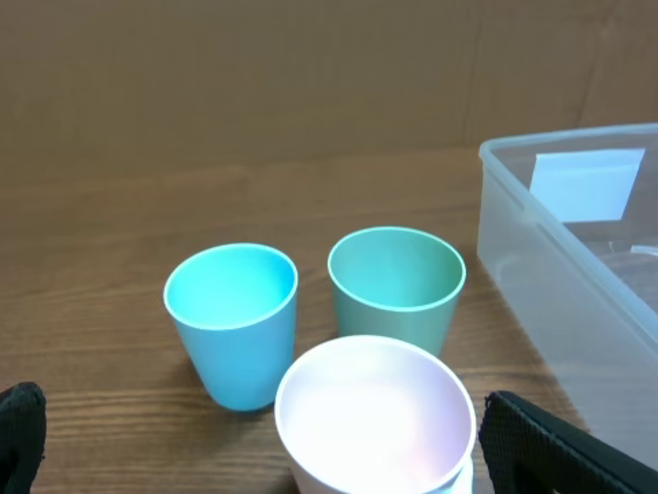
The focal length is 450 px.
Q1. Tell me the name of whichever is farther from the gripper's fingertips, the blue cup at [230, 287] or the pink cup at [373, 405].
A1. blue cup

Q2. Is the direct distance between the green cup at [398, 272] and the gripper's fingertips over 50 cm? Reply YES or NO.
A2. NO

